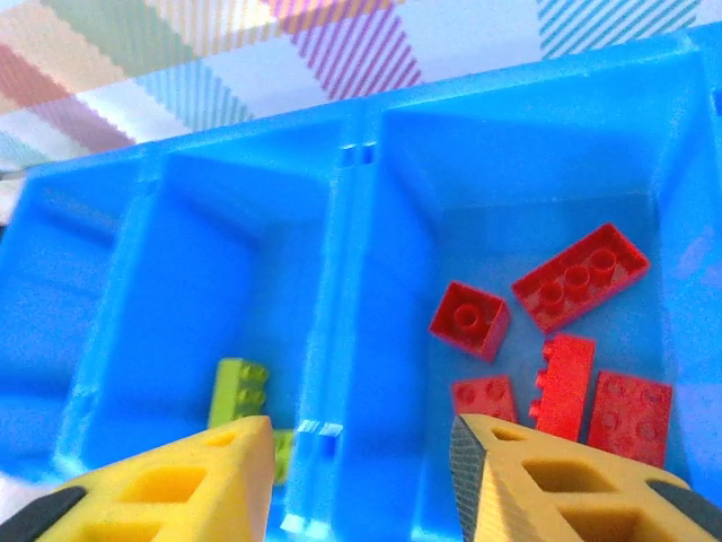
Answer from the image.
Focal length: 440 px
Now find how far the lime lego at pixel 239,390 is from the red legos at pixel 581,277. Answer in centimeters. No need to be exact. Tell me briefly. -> approx 23 cm
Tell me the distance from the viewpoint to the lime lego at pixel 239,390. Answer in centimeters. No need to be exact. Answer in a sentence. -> That's 30 cm.
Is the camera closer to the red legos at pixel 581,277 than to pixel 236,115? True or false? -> True.
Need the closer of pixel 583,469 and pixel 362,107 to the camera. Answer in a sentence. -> Pixel 583,469 is the nearer one.
